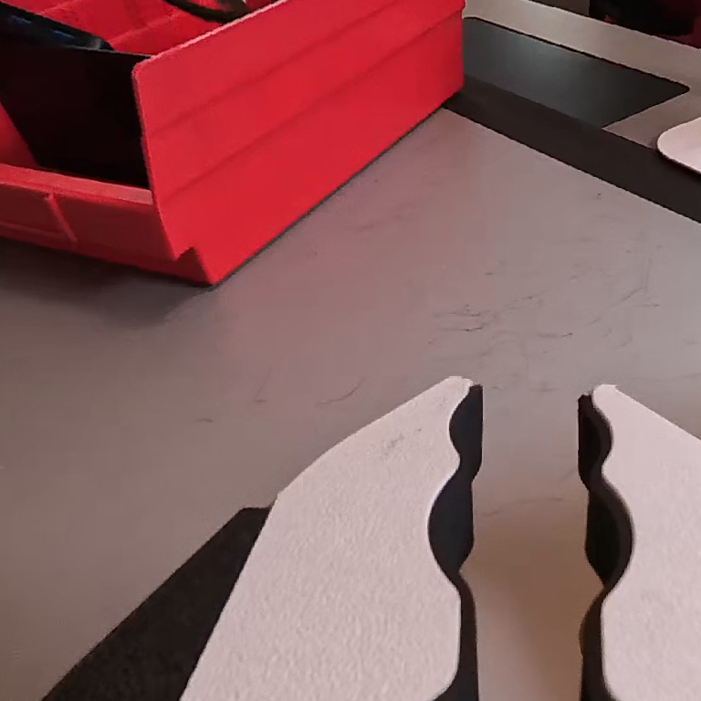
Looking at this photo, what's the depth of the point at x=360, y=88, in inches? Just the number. 17.3
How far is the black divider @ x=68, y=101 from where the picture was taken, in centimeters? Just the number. 46.8
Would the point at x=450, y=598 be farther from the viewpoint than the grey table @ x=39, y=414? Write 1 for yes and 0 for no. 0
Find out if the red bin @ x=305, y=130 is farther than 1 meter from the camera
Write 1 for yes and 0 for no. 0
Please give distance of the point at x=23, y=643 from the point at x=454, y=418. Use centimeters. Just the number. 19.0
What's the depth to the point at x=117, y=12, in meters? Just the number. 0.557
